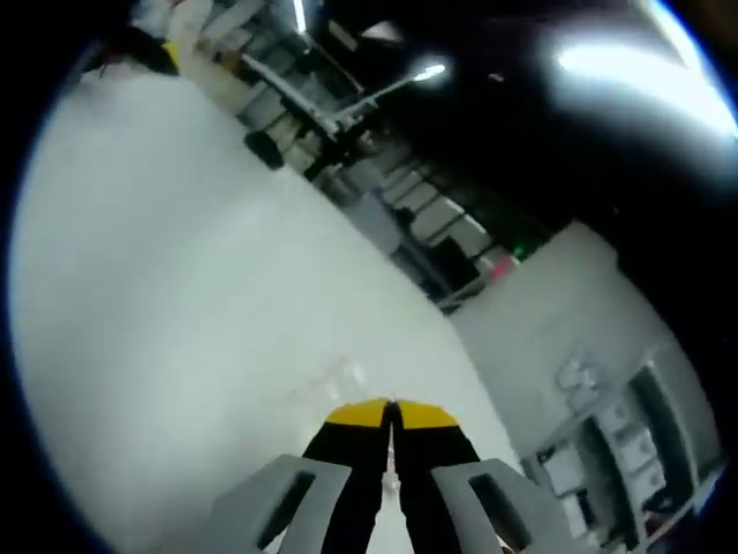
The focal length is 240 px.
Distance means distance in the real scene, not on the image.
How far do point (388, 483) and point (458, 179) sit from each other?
5.251 meters

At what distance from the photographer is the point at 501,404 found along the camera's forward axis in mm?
2167

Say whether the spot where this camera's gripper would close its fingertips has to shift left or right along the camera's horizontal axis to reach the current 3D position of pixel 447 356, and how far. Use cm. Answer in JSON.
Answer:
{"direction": "right", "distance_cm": 14.8}

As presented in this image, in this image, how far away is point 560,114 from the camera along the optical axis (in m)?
1.586

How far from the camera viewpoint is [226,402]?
10.2cm

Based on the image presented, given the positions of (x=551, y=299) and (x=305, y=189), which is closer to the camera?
(x=305, y=189)

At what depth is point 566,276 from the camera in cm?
229.2

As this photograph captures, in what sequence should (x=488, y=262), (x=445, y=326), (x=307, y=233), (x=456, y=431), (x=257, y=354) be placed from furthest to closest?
(x=488, y=262)
(x=445, y=326)
(x=307, y=233)
(x=257, y=354)
(x=456, y=431)

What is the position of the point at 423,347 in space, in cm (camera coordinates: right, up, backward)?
(7.5, -12.0, -47.4)

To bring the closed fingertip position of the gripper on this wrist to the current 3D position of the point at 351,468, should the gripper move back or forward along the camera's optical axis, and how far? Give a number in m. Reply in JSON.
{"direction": "back", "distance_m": 0.074}

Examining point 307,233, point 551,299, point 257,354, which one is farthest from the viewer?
point 551,299

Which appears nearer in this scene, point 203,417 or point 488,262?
point 203,417

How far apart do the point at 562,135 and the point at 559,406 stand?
297.0cm

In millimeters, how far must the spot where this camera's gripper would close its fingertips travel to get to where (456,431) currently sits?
54

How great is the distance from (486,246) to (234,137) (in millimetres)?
4060

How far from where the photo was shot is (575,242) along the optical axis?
91.75 inches

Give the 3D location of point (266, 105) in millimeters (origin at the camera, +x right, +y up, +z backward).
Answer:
(-1565, 2391, -2244)

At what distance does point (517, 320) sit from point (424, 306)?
2.205 metres

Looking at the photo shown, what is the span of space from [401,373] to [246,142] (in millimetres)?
472

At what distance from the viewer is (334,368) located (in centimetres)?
20.8

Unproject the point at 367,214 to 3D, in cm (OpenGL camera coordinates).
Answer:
(-19.6, 76.8, -245.9)

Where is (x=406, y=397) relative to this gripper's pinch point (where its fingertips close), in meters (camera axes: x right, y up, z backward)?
(0.014, -0.082, -0.155)

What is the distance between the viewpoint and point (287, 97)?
331 millimetres

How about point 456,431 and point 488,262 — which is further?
point 488,262

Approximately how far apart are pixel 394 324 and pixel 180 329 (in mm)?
345

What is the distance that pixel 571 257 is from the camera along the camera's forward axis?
7.602 ft

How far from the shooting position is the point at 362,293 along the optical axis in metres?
0.384
